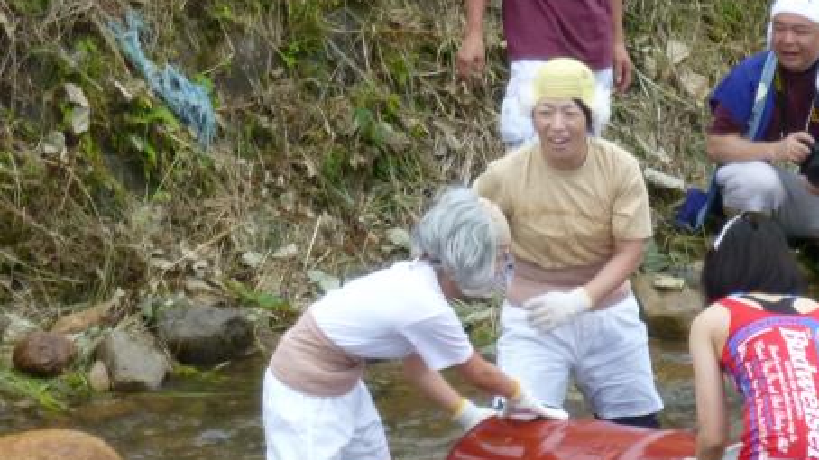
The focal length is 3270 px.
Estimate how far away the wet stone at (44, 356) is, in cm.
1302.6
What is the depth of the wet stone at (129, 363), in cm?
1314.8
